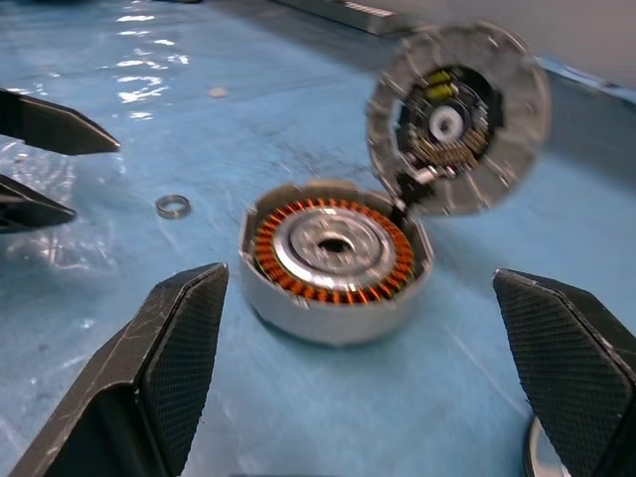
### how far past the surface at (x=49, y=271) is the surface at (x=299, y=66), depth-wise
Report lengths in centimetres. A rough figure will do. Leave out the unit.
30

### Range to the surface at (x=303, y=209)? Report lengths in centimetres. A rough figure will do. Leave out the unit.
21

### Tell me the distance between the camera and the surface at (x=496, y=397). Report lengths in centimetres. A rough figure will do. Leave out the unit.
17

### Measure the surface at (x=299, y=66) to the surface at (x=49, y=271), straight line. Report lengths in centimetres. A rough figure will do. Leave out the unit.
40

### Please tell me the depth of the surface at (x=213, y=446) as seen from the camera. Report lengths in centimetres. A rough figure will do. Leave out the unit.
14

